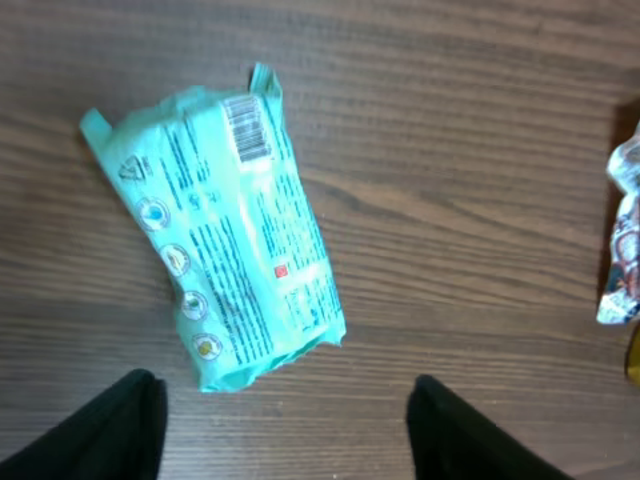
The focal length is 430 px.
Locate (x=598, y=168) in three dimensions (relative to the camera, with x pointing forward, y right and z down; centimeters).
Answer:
(28.0, 17.0, -4.4)

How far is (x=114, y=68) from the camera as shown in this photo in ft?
0.544

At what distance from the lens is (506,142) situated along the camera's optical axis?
248 millimetres

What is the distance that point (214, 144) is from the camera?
16.4cm

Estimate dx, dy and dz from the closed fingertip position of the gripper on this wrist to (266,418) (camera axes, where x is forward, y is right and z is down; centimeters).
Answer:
(12.3, -1.9, 5.7)

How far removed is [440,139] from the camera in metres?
0.231

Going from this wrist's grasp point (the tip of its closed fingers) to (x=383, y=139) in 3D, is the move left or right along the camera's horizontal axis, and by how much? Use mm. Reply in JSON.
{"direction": "right", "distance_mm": 40}

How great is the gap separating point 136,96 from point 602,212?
0.922 ft

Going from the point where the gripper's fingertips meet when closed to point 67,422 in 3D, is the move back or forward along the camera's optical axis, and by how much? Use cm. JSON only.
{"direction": "back", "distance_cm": 2.9}

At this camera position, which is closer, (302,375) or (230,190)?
(230,190)

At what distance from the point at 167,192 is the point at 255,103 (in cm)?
4.9

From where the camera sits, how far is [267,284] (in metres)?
0.180

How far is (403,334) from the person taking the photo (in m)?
0.243

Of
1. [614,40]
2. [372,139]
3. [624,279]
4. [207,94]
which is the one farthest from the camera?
[624,279]

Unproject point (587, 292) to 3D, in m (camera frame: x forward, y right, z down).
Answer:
(0.295, 0.173, 0.034)

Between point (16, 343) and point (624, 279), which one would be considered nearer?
point (16, 343)

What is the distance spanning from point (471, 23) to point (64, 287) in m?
0.232

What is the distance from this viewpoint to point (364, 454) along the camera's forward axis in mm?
246

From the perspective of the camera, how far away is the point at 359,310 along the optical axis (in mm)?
229

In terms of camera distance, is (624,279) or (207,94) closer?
(207,94)

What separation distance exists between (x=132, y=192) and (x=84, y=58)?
2.30 inches

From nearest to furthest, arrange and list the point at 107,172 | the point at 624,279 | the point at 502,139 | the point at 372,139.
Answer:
1. the point at 107,172
2. the point at 372,139
3. the point at 502,139
4. the point at 624,279

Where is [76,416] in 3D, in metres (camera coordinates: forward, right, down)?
(0.068, -0.040, 0.029)

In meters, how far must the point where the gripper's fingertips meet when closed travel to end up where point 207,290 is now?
0.081

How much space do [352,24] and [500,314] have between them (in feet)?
0.603

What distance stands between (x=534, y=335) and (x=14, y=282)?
11.27 inches

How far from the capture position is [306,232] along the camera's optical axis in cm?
18.3
